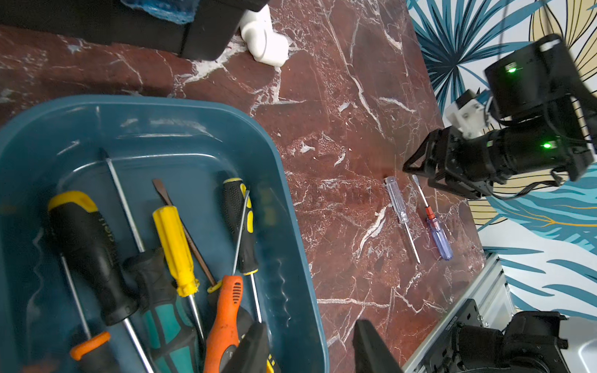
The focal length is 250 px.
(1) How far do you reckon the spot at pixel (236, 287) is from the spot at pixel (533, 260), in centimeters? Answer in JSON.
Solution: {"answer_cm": 70.4}
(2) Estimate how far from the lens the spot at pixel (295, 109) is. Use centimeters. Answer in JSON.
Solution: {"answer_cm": 32.8}
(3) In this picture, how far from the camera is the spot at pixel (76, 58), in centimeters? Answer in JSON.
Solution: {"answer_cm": 20.7}
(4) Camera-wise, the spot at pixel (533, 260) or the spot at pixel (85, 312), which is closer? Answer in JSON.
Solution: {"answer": "spot at pixel (85, 312)"}
